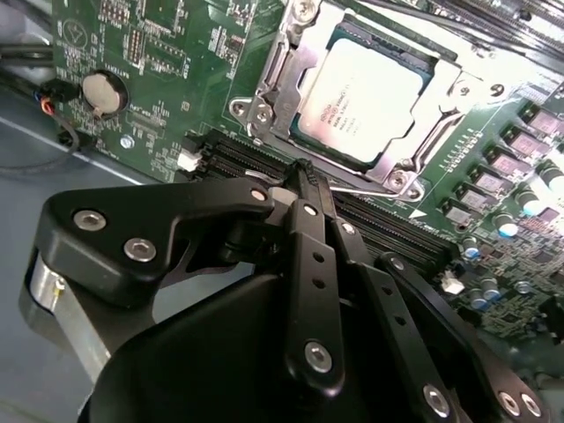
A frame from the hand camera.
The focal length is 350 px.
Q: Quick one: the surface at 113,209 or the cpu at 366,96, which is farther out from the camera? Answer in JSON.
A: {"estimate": "cpu at 366,96"}
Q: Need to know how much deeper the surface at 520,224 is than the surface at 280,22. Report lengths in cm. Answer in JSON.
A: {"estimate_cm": 3}
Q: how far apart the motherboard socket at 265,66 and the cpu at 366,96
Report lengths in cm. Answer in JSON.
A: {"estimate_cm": 4}
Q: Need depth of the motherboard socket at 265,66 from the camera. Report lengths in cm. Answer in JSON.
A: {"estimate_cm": 15}
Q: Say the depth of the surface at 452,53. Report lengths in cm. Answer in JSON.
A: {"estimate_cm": 13}
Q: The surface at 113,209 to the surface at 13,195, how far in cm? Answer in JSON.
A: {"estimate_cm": 12}
